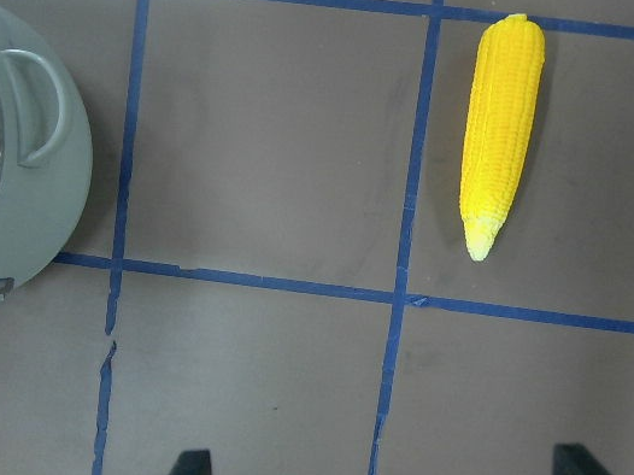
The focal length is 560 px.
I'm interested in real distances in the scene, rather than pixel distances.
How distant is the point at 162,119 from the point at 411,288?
0.25 metres

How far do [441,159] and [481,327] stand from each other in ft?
0.47

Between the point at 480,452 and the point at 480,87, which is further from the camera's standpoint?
the point at 480,452

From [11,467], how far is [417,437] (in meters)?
0.36

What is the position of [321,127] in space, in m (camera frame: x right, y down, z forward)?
(0.004, -0.091, 0.467)

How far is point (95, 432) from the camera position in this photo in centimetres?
49.3

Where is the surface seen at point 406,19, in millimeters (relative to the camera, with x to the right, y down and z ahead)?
(73, -176, 458)

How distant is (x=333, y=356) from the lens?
0.47 m

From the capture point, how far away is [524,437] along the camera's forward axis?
464 millimetres

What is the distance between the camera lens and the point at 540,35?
41.6 centimetres

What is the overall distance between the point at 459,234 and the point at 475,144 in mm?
79

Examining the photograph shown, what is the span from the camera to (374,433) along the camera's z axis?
1.555ft

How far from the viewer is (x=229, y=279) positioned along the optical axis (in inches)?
18.83

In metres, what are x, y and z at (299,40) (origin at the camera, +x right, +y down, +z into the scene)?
(-0.014, -0.161, 0.466)

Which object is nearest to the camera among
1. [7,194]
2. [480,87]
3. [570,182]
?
[7,194]

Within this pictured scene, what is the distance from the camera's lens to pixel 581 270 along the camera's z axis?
0.46 m

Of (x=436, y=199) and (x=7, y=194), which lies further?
(x=436, y=199)

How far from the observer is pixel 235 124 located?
18.61 inches

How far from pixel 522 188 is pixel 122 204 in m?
0.34

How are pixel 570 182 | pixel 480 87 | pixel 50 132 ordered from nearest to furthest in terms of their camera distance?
pixel 50 132 < pixel 480 87 < pixel 570 182

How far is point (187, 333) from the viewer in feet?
1.59

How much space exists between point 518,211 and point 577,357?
0.435 feet

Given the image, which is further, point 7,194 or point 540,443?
point 540,443
